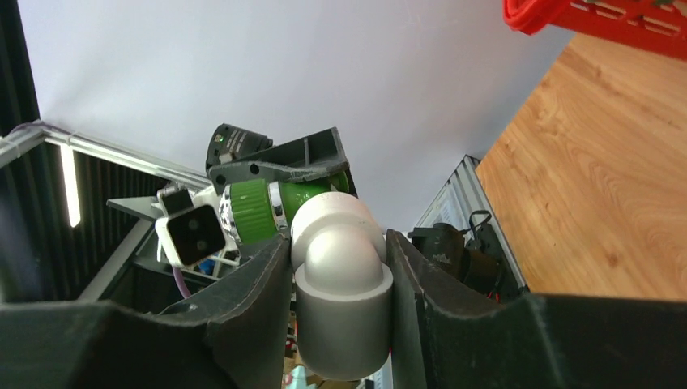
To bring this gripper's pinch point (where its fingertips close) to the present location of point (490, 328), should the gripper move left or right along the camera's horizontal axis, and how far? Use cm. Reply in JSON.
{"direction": "right", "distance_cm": 2.4}

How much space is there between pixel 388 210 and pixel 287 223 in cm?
70.6

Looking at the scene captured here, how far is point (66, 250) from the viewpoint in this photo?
123.98 inches

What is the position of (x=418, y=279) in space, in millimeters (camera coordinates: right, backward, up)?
(20, -88, -22)

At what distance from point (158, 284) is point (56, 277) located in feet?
4.50

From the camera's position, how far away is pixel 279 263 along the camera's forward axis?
103 mm

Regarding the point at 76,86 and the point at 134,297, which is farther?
the point at 134,297

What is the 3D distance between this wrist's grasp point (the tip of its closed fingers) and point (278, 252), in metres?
0.04

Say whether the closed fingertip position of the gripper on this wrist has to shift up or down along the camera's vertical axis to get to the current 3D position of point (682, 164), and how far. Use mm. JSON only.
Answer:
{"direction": "up", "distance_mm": 46}

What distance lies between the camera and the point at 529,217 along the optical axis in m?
0.53

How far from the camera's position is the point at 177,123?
768 millimetres

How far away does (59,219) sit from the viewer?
2.92m

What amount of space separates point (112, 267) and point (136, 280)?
507 mm

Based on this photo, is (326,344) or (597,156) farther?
(597,156)

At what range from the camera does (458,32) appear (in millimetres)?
627

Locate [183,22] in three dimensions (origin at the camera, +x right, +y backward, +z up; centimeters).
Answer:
(-29.0, -63.8, 31.5)

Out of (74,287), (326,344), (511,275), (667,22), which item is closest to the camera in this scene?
(326,344)

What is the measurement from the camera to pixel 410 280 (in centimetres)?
8.8

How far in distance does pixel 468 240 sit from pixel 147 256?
15.126 feet

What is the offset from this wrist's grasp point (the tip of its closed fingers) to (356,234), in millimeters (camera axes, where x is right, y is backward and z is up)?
(12, 33, 4)

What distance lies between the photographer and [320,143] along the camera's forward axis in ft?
0.81

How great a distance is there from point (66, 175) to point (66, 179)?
37 mm

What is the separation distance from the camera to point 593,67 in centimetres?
49.6

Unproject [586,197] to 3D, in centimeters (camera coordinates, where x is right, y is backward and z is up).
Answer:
(31.5, -43.9, -0.6)

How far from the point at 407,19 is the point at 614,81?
0.34 metres

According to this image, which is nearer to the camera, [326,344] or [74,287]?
[326,344]

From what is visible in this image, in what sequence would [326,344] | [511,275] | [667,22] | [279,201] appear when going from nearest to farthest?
[326,344] < [279,201] < [667,22] < [511,275]
